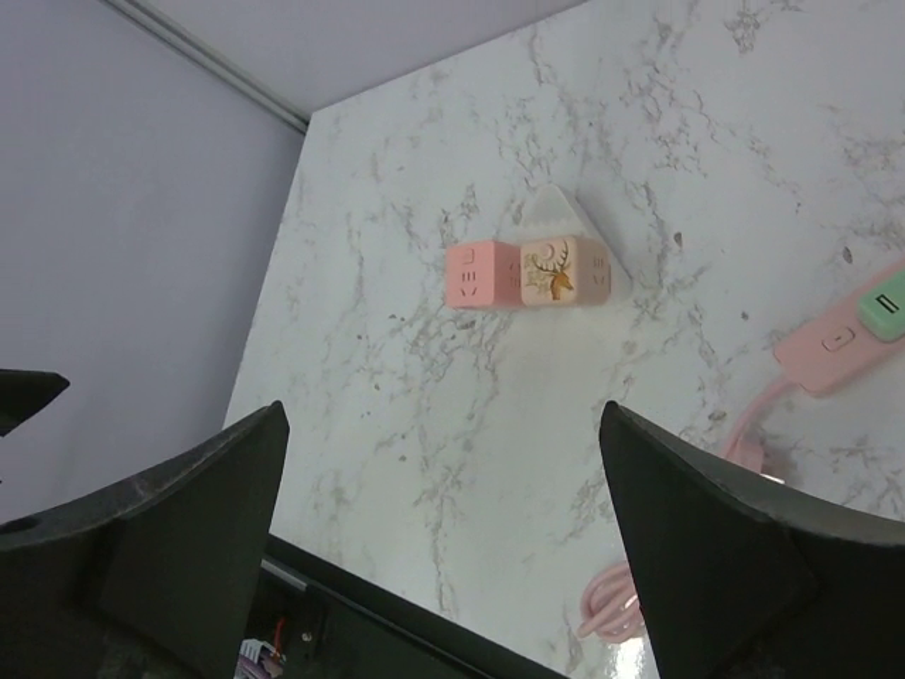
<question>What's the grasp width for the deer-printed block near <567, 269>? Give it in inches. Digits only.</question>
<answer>3</answer>
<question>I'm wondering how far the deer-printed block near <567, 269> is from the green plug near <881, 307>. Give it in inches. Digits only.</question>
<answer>8</answer>
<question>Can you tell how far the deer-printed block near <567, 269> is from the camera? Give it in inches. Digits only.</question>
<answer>18</answer>
